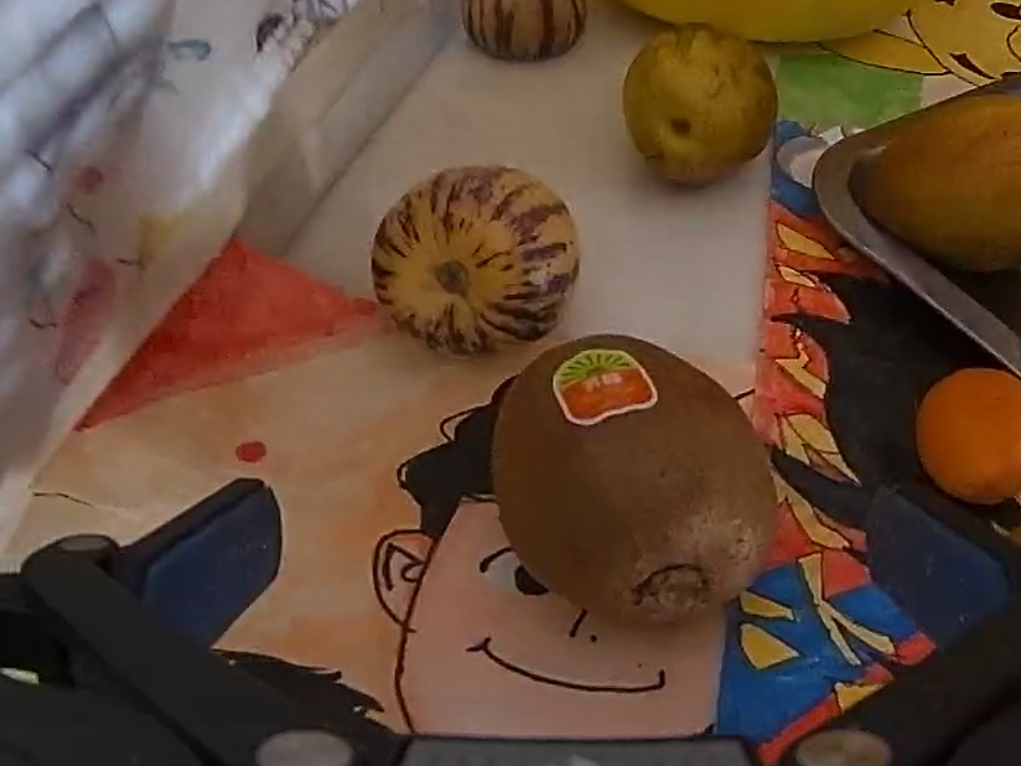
1. Suppose the orange at <983, 425> slid a tiny bit right within the picture. Would its on-screen distance from the kiwi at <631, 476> grow?
Yes
2. Should I tell a person facing the camera to turn to their left from the kiwi to find the orange at <983, 425>?
Yes
